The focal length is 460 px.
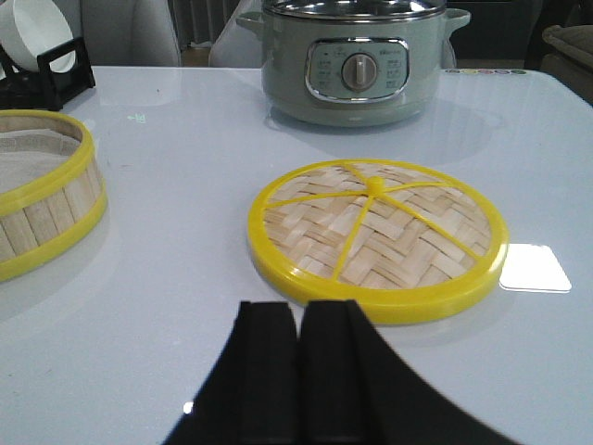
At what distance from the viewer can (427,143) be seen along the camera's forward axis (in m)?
0.571

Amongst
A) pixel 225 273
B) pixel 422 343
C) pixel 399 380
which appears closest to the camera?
pixel 399 380

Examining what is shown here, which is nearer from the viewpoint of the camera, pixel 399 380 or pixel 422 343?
pixel 399 380

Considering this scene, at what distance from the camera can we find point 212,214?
440 mm

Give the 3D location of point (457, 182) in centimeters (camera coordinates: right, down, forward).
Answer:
(15.9, -2.9, 44.4)

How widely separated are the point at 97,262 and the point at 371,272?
8.82 inches

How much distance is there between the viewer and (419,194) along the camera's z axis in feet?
1.317

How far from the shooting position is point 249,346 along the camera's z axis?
0.092 meters

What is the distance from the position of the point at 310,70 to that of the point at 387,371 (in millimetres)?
500

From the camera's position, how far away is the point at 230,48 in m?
0.906

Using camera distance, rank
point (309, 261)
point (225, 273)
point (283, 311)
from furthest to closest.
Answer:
1. point (225, 273)
2. point (309, 261)
3. point (283, 311)

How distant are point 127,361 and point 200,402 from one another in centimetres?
24.7

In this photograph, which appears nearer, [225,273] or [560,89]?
[225,273]

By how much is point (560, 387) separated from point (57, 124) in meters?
0.496

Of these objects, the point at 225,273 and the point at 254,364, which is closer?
the point at 254,364

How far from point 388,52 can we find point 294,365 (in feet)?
1.626

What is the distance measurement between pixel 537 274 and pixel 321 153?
27.3 cm

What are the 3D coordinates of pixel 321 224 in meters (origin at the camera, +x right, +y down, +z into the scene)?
(0.022, 0.011, 0.370)

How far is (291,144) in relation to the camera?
57.1 cm

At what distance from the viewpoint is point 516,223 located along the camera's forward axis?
16.66 inches

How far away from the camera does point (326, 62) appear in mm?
529

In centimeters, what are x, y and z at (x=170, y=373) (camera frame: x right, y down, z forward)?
(-7.7, 10.1, 28.8)

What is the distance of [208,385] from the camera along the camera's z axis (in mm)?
81
